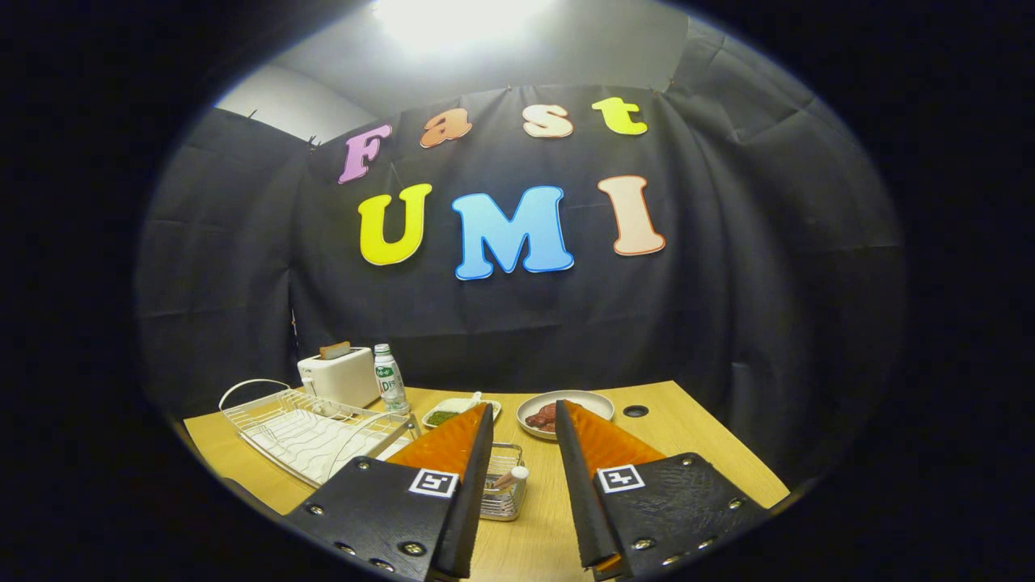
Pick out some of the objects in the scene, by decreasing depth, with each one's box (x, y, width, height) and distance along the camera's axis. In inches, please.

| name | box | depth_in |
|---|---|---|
| yellow letter U | [358, 183, 74, 83] | 31.0 |
| blue letter M | [452, 186, 122, 94] | 29.6 |
| white plastic bottle | [374, 344, 36, 70] | 20.2 |
| white toaster | [298, 348, 82, 60] | 19.8 |
| red meat | [526, 402, 30, 30] | 19.2 |

